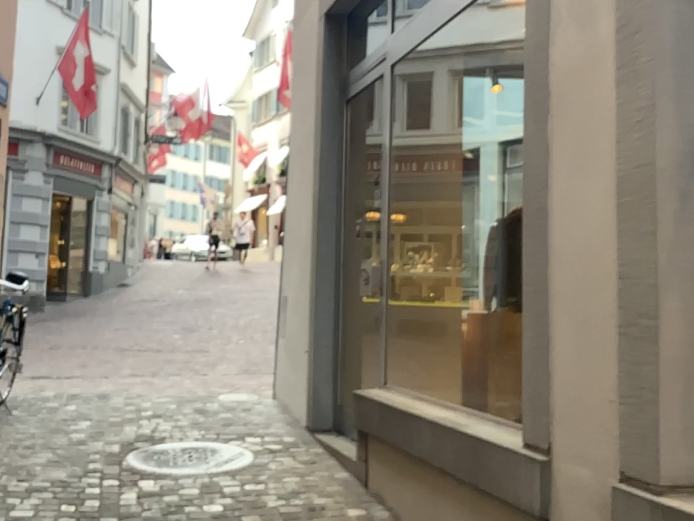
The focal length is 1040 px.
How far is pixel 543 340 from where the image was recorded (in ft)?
10.8

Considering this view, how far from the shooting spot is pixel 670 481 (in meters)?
2.64

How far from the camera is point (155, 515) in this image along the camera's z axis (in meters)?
4.59

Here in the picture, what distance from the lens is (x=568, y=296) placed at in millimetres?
3132

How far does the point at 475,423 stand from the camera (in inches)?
153

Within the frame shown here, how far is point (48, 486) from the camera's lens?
195 inches

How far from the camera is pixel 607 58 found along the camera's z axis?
9.56 ft

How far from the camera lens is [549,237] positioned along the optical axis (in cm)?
327

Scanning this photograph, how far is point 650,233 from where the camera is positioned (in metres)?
2.71
